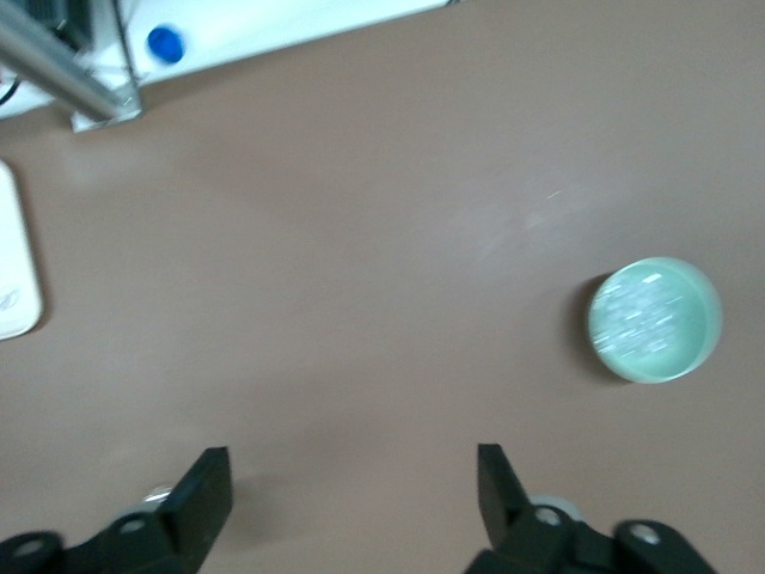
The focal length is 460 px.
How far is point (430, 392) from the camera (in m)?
0.556
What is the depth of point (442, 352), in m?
0.556
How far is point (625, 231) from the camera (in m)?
0.558
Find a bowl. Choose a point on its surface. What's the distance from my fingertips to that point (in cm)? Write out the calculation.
Where the fingertips would meet: at (354, 457), depth: about 16.4 cm
Bowl: at (654, 317), depth: about 53.2 cm
Forward = object depth - fingertip depth = 53.2 - 16.4 = 36.8 cm
Right of the fingertips: about 32.3 cm
Down from the fingertips: about -2.7 cm
Straight-line distance = sqrt(forward^2 + right^2 + down^2) = sqrt(36.8^2 + 32.3^2 + (-2.7)^2) = 49.0 cm
